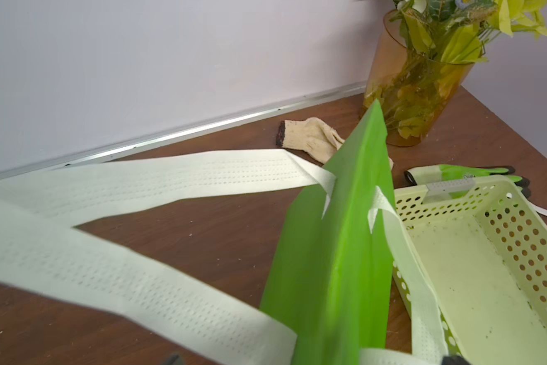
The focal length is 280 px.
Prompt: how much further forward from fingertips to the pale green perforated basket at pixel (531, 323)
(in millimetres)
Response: About 210 mm

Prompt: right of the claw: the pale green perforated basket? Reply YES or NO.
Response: YES

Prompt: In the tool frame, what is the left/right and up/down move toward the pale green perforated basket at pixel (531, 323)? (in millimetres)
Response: Right by 308 mm and down by 228 mm

